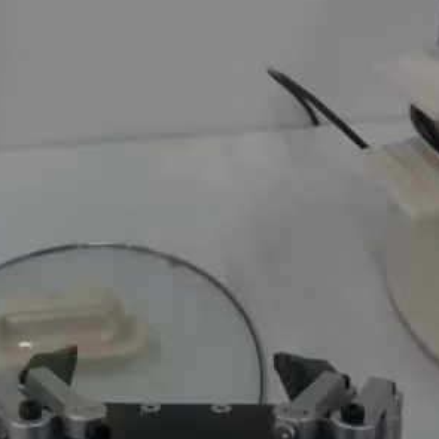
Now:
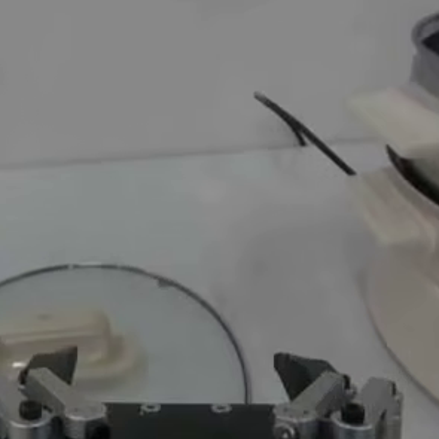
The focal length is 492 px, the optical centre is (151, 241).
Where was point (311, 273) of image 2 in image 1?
[327, 252]
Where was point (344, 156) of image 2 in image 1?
[359, 132]
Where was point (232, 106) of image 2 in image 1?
[243, 83]
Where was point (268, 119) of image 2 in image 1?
[279, 98]
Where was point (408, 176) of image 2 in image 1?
[437, 145]
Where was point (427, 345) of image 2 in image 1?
out of view
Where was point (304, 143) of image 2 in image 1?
[316, 122]
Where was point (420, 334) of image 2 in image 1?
out of view
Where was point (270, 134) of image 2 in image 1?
[281, 114]
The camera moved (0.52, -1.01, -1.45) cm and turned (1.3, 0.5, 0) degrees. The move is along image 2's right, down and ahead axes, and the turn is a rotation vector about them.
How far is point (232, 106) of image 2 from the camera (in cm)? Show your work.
Same point in image 1: (243, 83)
Lens distortion: small
Without the rotation = (243, 83) rotated by (-1.3, -0.5, 0) degrees = (238, 95)
Shift in y = 95 - 106 = -11 px
Pixels from centre = 95 - 241 = -146 px
Depth = (focal length * move down - pixels from centre * move ahead) / shift = (492 * (-1.01) - (-146) * (-1.45)) / (-11) = (-496.92 - 211.7) / (-11) = -708.62 / (-11) = 64.4 cm
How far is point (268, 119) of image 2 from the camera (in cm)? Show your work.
Same point in image 1: (279, 98)
Lens distortion: small
Without the rotation = (279, 98) rotated by (-1.3, -0.5, 0) degrees = (274, 110)
Shift in y = 110 - 119 = -9 px, too small to triangulate
Depth: about 67.1 cm
